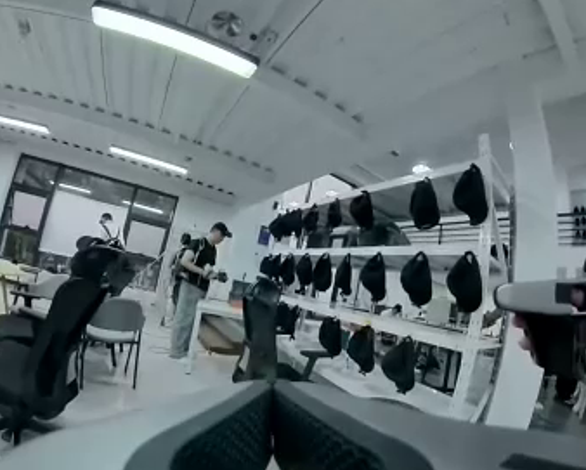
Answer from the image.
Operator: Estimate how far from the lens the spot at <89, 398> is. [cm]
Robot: 135.0 cm.
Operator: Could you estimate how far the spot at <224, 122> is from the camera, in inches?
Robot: 120.5 in.
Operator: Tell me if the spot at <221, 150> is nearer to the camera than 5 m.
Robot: Yes.
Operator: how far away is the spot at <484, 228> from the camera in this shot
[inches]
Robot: 41.7 in.
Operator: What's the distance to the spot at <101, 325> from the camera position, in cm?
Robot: 156.2 cm.
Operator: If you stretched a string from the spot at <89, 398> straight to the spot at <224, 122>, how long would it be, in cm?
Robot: 316.6 cm.
